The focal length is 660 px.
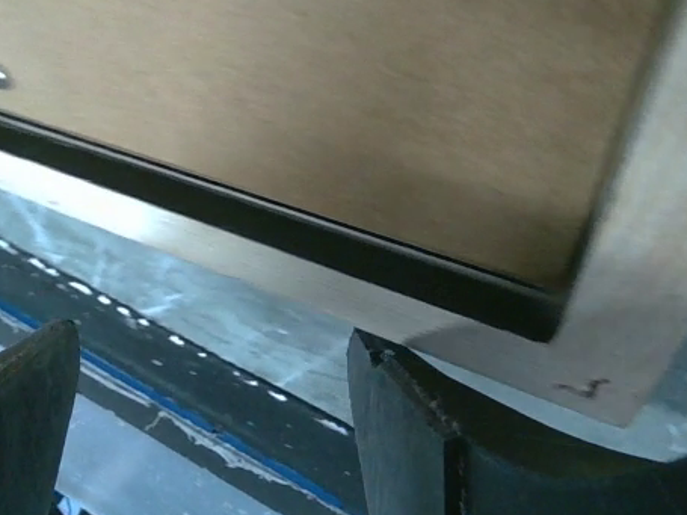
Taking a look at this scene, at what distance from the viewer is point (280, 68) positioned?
0.376 feet

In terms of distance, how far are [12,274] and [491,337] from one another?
20.9 cm

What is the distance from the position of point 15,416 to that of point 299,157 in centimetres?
7.0

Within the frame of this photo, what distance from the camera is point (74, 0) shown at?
0.120m

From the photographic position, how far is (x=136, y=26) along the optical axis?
0.119 m

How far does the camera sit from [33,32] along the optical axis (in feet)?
0.426

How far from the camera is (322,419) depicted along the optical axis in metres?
0.213

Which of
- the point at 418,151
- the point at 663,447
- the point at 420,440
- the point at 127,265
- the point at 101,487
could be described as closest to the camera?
the point at 420,440

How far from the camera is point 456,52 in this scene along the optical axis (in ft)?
0.326

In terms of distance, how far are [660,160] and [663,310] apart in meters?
0.026

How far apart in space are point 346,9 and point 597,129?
0.040 metres

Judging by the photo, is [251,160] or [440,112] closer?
[440,112]

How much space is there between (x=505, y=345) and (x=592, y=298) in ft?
0.070

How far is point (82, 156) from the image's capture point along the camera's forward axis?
0.149 m

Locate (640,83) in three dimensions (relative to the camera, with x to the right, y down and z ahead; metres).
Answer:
(0.038, -0.022, 0.091)

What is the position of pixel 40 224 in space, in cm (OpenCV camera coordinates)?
(-10.3, -1.1, 21.0)

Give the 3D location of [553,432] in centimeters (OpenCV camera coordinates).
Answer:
(2.6, 2.2, 8.9)

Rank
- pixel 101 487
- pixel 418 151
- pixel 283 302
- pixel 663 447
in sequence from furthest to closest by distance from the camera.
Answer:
pixel 101 487 → pixel 283 302 → pixel 663 447 → pixel 418 151

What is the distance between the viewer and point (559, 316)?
11.7cm

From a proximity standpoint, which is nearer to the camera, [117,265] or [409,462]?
[409,462]

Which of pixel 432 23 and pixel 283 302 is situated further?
pixel 283 302

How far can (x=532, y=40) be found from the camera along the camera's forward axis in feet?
0.306

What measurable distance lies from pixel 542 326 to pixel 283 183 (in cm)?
5.6
